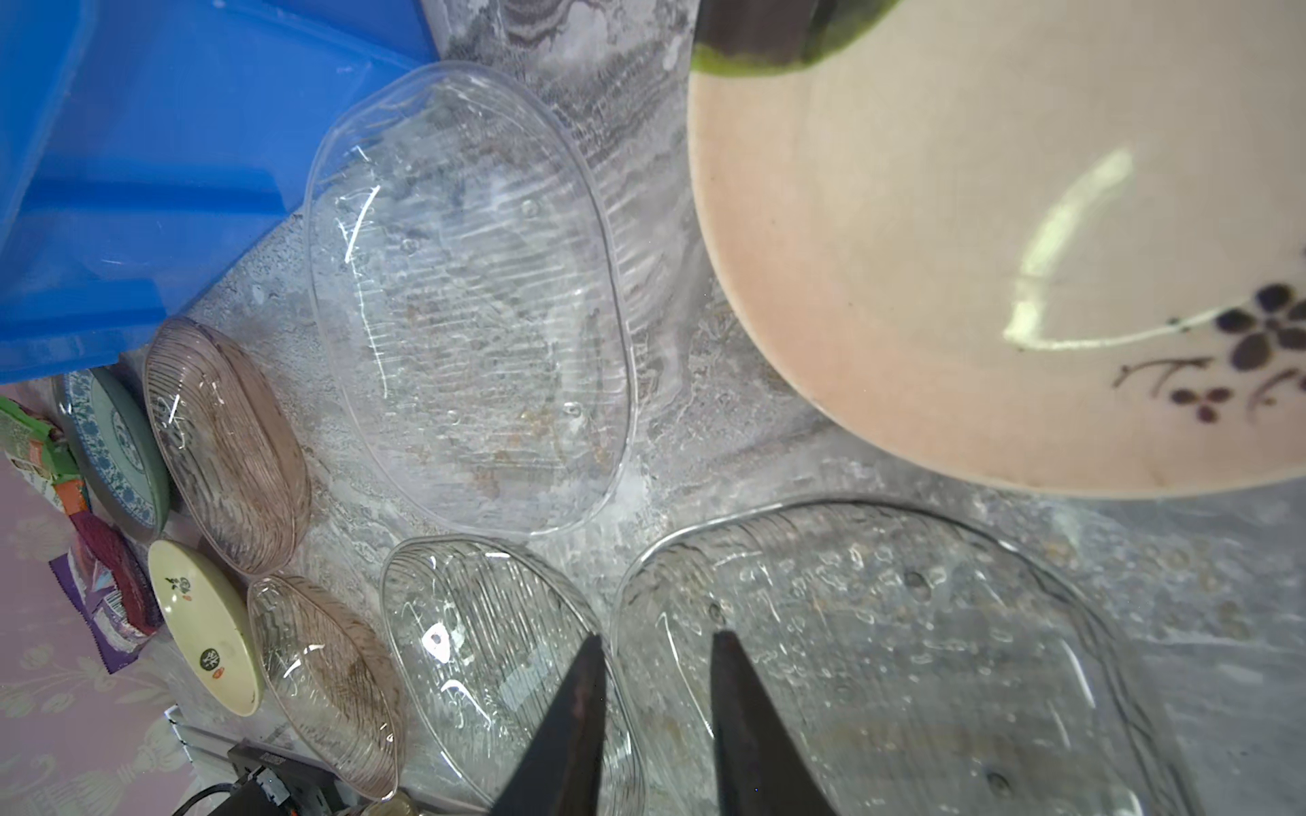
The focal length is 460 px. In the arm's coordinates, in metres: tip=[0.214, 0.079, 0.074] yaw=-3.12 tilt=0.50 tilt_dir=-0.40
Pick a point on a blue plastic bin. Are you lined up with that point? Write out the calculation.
Blue plastic bin: pixel (170, 106)
Where the gripper would land: (739, 511)
Gap right in the picture ≈ -0.156 m
Gap up in the picture ≈ 0.114 m
Picture right, in the arm's axes = (cos(yaw), sin(yaw)) = (cos(-3.12), sin(-3.12)) = (-1.000, -0.022)
Picture up, in the arm's axes = (-sin(yaw), cos(yaw)) = (0.022, -1.000)
Move = gap right · picture right + gap up · picture up = -0.156 · (-1.000, -0.022) + 0.114 · (0.022, -1.000) = (0.159, -0.111) m
Goal = tip + move = (0.214, 0.079) + (0.159, -0.111) = (0.373, -0.032) m
Distance to move = √(0.159² + (-0.111)²) = 0.194 m
Lined up (within 0.02 m)? 0.194 ≥ 0.02, so no
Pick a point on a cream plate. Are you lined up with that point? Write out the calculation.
Cream plate: pixel (1000, 191)
Where the gripper would land: (739, 511)
Gap right in the picture ≈ 0.055 m
Gap up in the picture ≈ 0.087 m
Picture right, in the arm's axes = (cos(yaw), sin(yaw)) = (cos(-3.12), sin(-3.12)) = (-1.000, -0.022)
Picture up, in the arm's axes = (-sin(yaw), cos(yaw)) = (0.022, -1.000)
Move = gap right · picture right + gap up · picture up = 0.055 · (-1.000, -0.022) + 0.087 · (0.022, -1.000) = (-0.053, -0.088) m
Goal = tip + move = (0.214, 0.079) + (-0.053, -0.088) = (0.161, -0.009) m
Distance to move = √((-0.053)² + (-0.088)²) = 0.103 m
Lined up (within 0.02 m)? 0.103 ≥ 0.02, so no
